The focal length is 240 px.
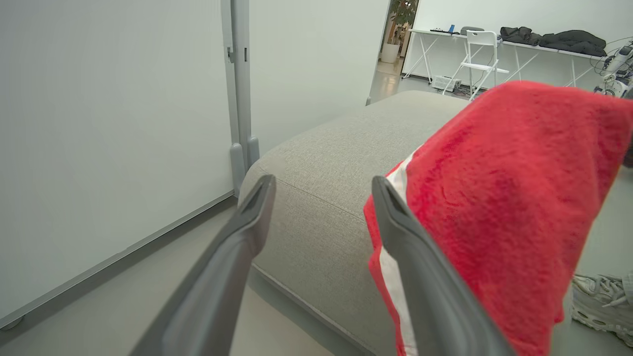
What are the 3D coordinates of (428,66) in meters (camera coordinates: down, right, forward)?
(-1.622, 1.741, 3.761)

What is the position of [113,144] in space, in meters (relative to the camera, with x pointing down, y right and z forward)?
(-0.049, -0.392, 0.451)

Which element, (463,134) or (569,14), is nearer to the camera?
(463,134)

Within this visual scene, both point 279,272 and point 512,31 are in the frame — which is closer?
point 279,272

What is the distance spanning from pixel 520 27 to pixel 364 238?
3.49m

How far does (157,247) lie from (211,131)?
0.35 m

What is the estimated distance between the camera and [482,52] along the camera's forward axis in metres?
2.68

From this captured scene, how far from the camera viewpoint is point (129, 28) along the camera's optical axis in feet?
1.35

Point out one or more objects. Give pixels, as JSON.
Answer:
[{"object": "pale shoe", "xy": [593, 301]}]

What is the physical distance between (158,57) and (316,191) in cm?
41.2

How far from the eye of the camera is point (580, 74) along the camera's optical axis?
226.9cm

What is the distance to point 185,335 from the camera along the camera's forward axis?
0.05 metres

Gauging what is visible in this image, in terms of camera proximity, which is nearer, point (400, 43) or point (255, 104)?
point (255, 104)

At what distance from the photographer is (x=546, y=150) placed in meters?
0.13

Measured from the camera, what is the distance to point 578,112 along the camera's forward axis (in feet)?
0.42

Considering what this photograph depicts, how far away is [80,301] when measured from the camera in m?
0.50

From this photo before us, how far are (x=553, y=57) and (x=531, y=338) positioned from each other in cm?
351.5

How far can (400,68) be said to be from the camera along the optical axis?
13.820 ft
